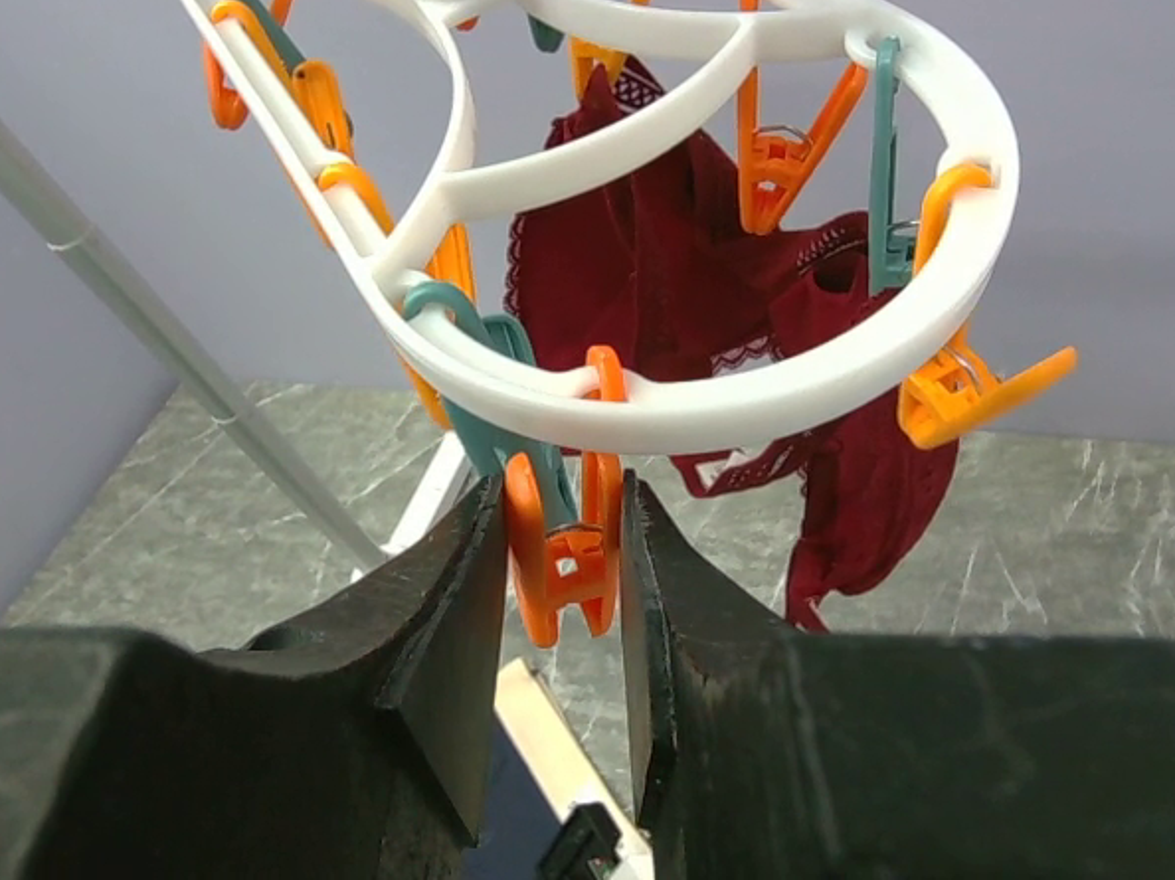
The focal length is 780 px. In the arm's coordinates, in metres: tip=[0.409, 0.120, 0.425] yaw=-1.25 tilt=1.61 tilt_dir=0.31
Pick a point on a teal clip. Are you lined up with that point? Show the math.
Teal clip: at (489, 445)
Going straight down, the gripper lands at: (563, 497)
Gap right in the image ≈ -0.011 m
Gap up in the image ≈ 0.004 m
Image right, in the arm's axes = (cos(yaw), sin(yaw)) = (cos(-1.25), sin(-1.25)) = (0.315, -0.949)
Image up, in the arm's axes = (-sin(yaw), cos(yaw)) = (0.949, 0.315)
Move = gap right × image right + gap up × image up = -0.011 × (0.315, -0.949) + 0.004 × (0.949, 0.315) = (0.000, 0.012) m
Goal = tip + move = (0.409, 0.120) + (0.000, 0.012) = (0.409, 0.132) m
Distance to move = √(0.000² + 0.012²) = 0.012 m
Lined up (within 0.02 m)? 0.012 < 0.02, so yes
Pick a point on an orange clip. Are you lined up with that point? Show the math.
Orange clip: at (952, 394)
Going straight down, the gripper lands at: (563, 497)
Gap right in the image ≈ 0.074 m
Gap up in the image ≈ 0.014 m
Image right, in the arm's axes = (cos(yaw), sin(yaw)) = (cos(-1.25), sin(-1.25)) = (0.315, -0.949)
Image up, in the arm's axes = (-sin(yaw), cos(yaw)) = (0.949, 0.315)
Move = gap right × image right + gap up × image up = 0.074 × (0.315, -0.949) + 0.014 × (0.949, 0.315) = (0.037, -0.066) m
Goal = tip + move = (0.409, 0.120) + (0.037, -0.066) = (0.446, 0.054) m
Distance to move = √(0.037² + (-0.066)²) = 0.076 m
Lined up (within 0.02 m)? 0.076 ≥ 0.02, so no
